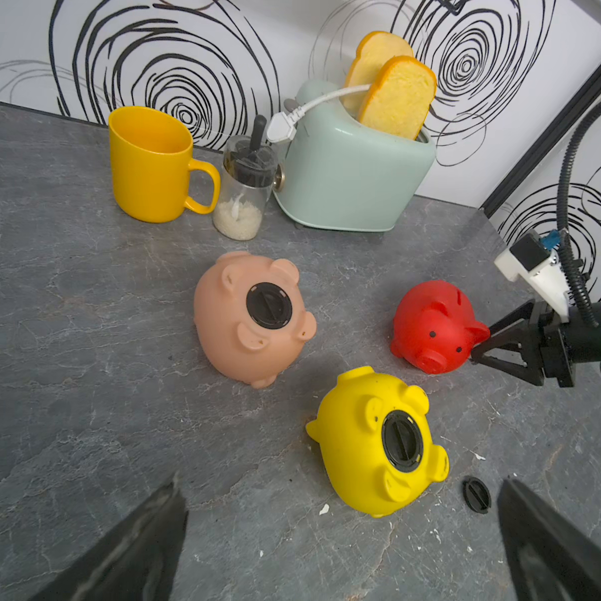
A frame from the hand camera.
With respect to the picture, does the pale pink piggy bank at (x=254, y=322) head down or up to reach the yellow piggy bank at (x=384, y=460)?
down

Compared with the pale pink piggy bank at (x=254, y=322), is the yellow piggy bank at (x=384, y=460) further right or left in the photo?
right

Does the red pig at (x=438, y=330) appear to the left or to the right of the pale pink piggy bank at (x=254, y=322) in the frame?
right

